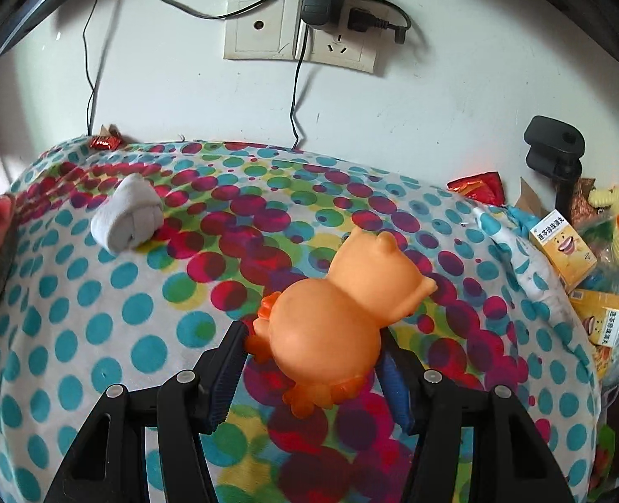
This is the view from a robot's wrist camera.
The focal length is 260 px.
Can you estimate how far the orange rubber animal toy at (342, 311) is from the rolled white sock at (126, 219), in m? around 0.161 m
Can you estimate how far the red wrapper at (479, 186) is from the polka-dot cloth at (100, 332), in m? around 0.413 m
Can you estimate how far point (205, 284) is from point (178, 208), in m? around 0.092 m
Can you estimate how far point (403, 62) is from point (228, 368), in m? around 0.306 m
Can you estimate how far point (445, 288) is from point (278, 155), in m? around 0.229 m
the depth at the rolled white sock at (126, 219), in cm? around 14.8 cm
